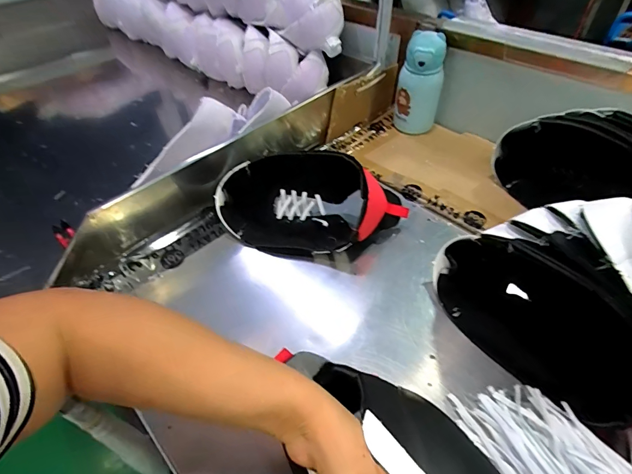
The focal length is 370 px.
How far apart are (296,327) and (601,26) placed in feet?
8.010

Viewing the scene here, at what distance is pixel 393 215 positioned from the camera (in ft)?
1.829

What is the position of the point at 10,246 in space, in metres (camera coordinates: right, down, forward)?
(-0.475, 0.014, 0.577)

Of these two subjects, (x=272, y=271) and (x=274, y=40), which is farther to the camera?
(x=274, y=40)

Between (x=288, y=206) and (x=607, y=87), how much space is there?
528 mm

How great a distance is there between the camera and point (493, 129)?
2.340ft

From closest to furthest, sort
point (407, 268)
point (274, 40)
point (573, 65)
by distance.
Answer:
point (407, 268), point (573, 65), point (274, 40)

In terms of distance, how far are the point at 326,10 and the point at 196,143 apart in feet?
1.264

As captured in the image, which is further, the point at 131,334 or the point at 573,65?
the point at 573,65

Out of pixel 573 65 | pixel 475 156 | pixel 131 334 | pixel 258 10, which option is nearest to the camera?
pixel 131 334

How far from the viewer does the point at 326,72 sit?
791 mm

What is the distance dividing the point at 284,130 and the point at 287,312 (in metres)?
0.319

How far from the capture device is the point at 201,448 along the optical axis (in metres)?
0.381

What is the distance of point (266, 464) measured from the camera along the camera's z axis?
1.196ft

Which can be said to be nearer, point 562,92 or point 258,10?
point 562,92

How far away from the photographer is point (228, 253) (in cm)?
56.4

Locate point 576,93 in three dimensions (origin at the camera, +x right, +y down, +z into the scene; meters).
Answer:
(0.421, -0.232, 0.594)

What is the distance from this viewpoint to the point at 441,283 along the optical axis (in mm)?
487

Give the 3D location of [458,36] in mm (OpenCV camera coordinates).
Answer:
(265, -371, 685)

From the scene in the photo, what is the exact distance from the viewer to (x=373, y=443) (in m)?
0.265

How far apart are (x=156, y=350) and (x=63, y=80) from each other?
69.38 inches

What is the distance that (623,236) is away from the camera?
30.8cm

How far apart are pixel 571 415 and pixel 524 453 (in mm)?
69
